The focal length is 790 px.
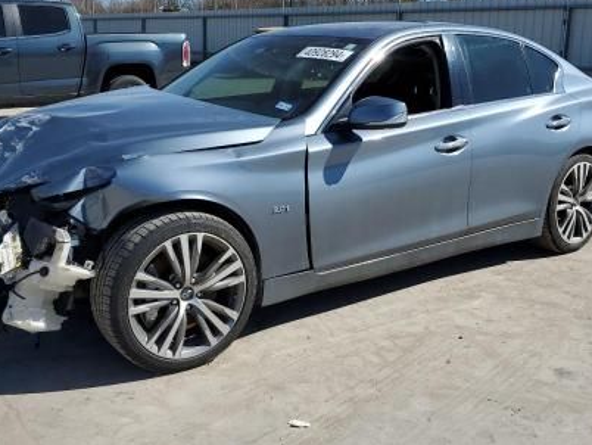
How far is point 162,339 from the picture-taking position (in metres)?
3.75

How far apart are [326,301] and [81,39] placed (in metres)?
8.17

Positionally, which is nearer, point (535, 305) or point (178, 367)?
point (178, 367)

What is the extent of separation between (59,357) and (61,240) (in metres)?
0.83

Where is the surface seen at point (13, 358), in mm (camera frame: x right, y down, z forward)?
(-1436, 694, 3981)

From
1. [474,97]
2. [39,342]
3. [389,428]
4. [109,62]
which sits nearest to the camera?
[389,428]

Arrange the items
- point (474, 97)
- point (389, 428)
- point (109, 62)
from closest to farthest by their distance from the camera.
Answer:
point (389, 428) < point (474, 97) < point (109, 62)

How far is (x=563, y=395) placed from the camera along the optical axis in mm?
3701

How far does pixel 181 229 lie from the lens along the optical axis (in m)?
3.67

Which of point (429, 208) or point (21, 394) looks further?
point (429, 208)

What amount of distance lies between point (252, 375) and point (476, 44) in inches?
104

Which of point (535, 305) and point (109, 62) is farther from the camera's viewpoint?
point (109, 62)

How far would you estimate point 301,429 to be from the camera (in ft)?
11.0

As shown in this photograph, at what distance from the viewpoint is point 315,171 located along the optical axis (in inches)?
162

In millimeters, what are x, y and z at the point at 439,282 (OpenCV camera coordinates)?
(942, 392, 5209)

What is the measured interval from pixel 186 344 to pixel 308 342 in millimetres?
689

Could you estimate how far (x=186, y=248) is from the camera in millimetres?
3704

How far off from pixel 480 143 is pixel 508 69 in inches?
29.8

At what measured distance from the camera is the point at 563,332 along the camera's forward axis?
4437 millimetres

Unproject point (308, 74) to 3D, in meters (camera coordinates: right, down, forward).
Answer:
(0.07, -0.85, 4.55)

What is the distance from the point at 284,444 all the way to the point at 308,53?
2447mm

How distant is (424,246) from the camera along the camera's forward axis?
4.70m

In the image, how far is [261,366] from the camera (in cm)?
395
